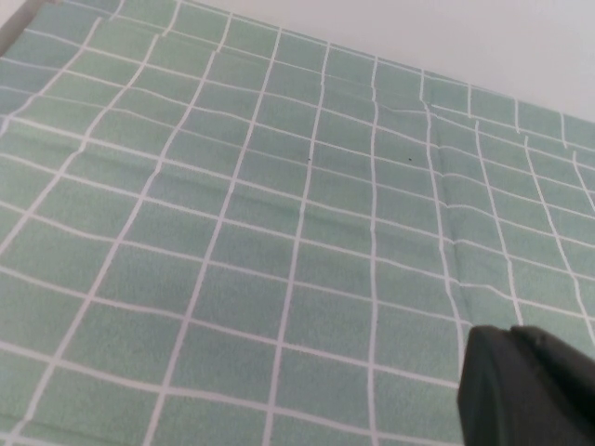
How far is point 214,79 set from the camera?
422 mm

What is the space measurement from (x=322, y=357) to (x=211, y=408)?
0.060 metres

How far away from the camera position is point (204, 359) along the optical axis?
10.16 inches

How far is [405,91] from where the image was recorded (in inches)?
18.92

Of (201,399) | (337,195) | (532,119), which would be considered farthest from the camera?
(532,119)

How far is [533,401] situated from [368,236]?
0.859ft

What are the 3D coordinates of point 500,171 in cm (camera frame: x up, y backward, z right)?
(4.5, -43.0, 15.9)

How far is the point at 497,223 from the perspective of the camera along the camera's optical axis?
0.384 m

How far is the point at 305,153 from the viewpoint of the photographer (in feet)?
1.264

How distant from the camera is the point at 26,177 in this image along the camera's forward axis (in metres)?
0.311

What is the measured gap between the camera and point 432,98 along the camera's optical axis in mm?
484

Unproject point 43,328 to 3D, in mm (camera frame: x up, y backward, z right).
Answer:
(-43, -251, -110)

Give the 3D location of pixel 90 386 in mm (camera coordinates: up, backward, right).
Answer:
(-65, -237, -84)

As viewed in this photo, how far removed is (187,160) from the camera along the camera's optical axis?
351mm

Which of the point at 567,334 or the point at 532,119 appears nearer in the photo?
the point at 567,334

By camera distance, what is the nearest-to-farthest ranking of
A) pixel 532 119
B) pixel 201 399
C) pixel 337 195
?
1. pixel 201 399
2. pixel 337 195
3. pixel 532 119

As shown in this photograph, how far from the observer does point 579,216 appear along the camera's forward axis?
41.2 centimetres

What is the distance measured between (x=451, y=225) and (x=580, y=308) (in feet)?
0.298

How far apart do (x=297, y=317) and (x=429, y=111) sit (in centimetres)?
25.6

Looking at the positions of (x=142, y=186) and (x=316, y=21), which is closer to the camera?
(x=142, y=186)

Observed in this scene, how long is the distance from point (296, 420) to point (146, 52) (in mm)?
302

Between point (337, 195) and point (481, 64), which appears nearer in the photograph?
point (337, 195)

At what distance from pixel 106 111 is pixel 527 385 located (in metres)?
0.336
